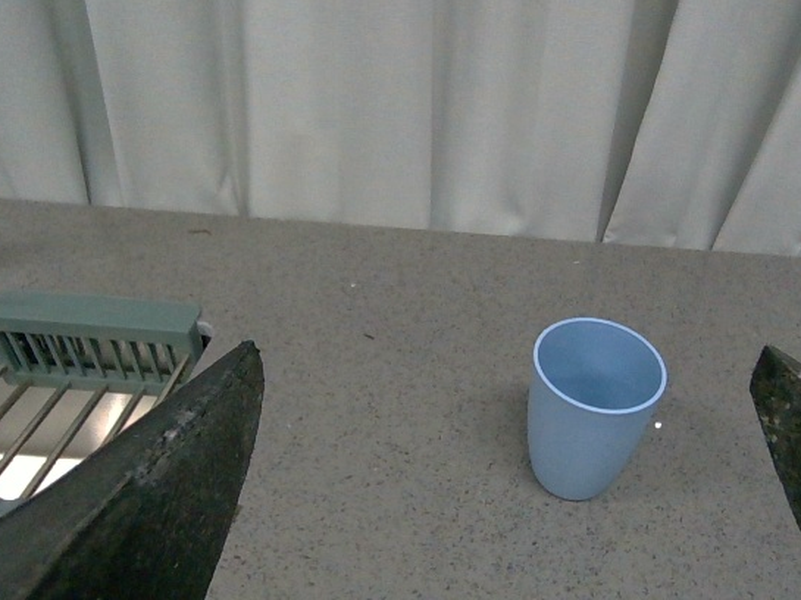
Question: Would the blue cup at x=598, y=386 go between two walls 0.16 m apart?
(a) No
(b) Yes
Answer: b

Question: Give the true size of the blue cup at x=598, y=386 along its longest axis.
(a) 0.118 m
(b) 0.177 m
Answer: a

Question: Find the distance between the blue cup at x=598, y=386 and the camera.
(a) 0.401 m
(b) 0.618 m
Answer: a

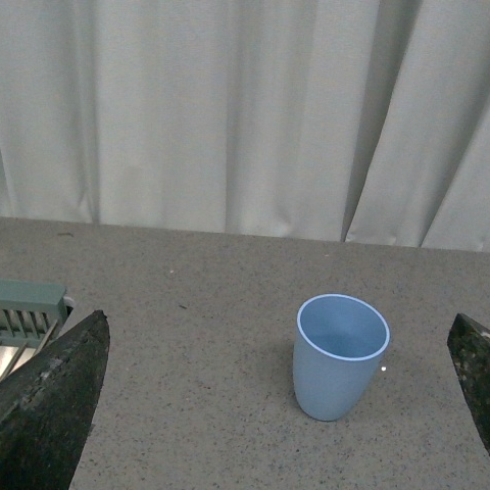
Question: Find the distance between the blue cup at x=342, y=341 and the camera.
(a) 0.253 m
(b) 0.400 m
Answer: b

